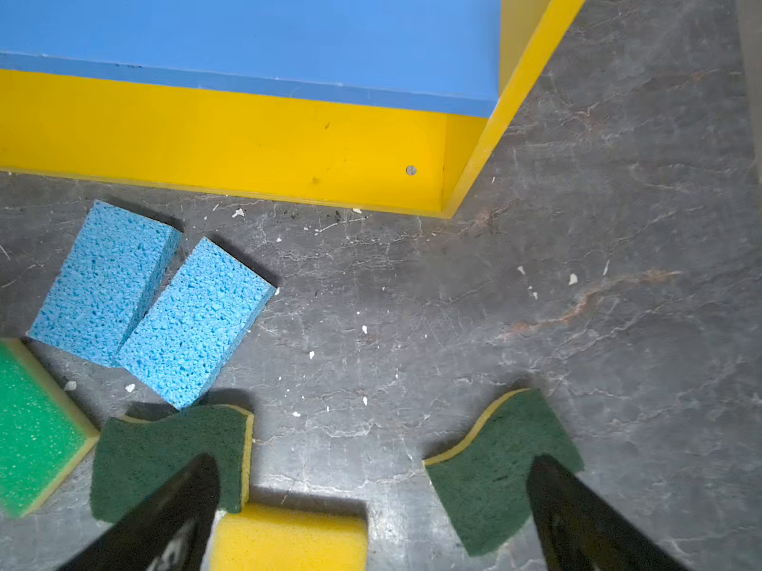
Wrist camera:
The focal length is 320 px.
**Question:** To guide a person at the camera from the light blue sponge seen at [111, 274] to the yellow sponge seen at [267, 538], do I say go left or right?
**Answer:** right

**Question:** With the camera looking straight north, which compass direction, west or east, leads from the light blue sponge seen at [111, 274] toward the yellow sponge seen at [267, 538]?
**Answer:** east

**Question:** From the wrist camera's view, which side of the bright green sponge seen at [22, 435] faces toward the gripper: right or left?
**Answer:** right

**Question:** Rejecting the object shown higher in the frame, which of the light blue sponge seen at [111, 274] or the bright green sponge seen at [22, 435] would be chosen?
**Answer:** the bright green sponge

